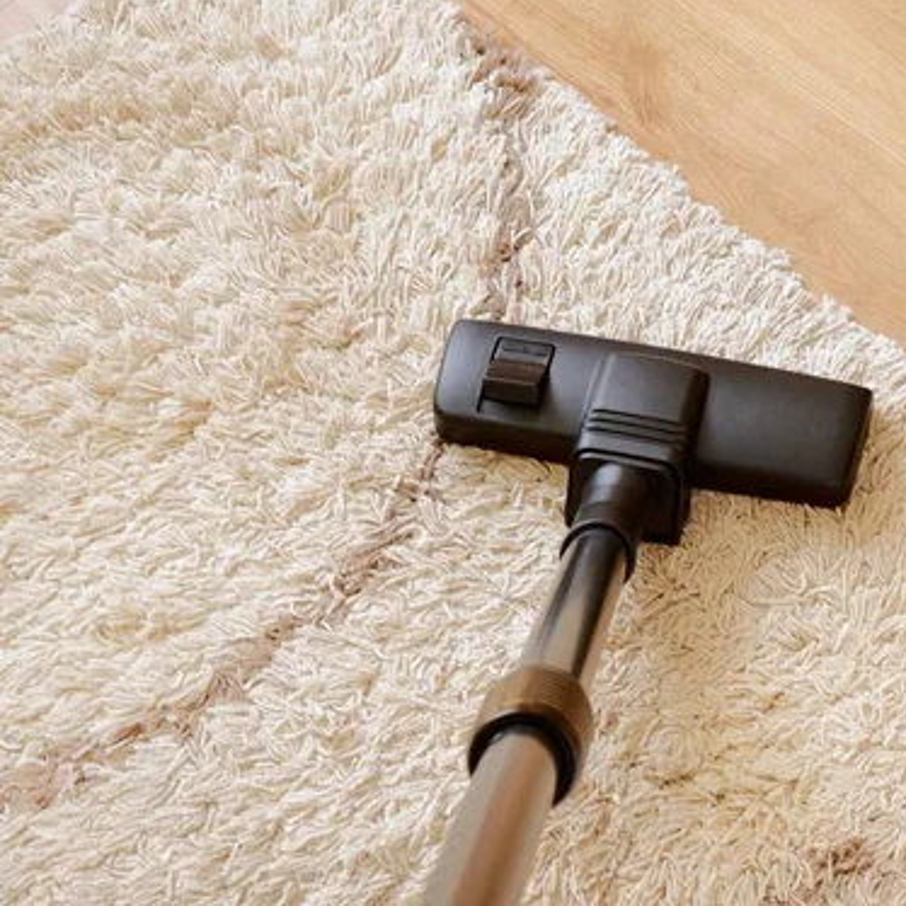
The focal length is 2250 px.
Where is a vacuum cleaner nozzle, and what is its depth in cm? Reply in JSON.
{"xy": [652, 417], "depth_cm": 138.5}
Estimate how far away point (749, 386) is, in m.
1.417
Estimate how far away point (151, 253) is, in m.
1.518
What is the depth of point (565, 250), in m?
1.529
